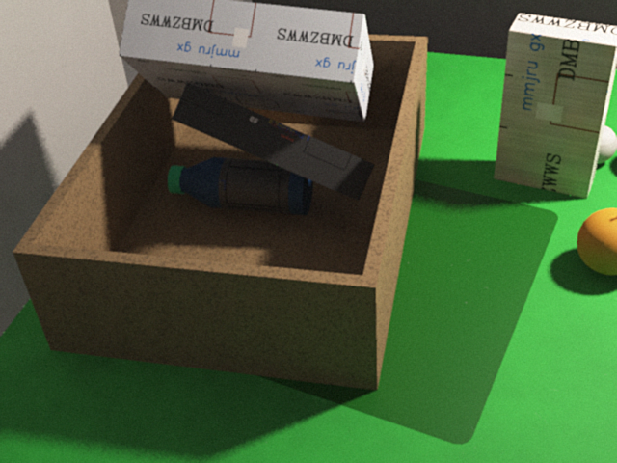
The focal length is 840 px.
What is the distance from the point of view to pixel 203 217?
89.3 centimetres

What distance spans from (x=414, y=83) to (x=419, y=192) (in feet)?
0.403

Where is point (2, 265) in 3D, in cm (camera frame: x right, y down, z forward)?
(-40.5, 4.5, 110.7)

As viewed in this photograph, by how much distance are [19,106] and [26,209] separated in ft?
0.465

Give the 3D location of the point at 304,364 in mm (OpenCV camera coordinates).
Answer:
(-4, 111, 703)

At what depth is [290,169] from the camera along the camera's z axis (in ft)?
2.648

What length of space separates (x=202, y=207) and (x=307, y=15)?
0.255m

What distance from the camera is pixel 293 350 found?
695 mm

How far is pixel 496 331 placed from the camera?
748mm

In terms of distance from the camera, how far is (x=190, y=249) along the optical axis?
85.5 cm

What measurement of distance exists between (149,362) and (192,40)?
29.2 cm

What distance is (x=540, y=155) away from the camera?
0.874 m

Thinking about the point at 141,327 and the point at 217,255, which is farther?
the point at 217,255

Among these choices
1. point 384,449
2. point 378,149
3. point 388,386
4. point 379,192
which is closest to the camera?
point 384,449

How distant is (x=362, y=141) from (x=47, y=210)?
0.398 metres

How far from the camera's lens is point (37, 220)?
0.716 metres

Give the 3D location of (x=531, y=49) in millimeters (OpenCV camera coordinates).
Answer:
(215, -175, 805)

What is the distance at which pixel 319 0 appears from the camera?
1.258 meters

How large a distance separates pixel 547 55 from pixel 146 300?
441mm

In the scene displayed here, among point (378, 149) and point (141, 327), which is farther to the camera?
point (378, 149)

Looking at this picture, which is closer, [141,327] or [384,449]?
[384,449]

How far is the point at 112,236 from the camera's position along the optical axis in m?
0.845

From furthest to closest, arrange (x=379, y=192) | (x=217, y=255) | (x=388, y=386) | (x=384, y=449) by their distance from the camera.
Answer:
(x=379, y=192) > (x=217, y=255) > (x=388, y=386) > (x=384, y=449)
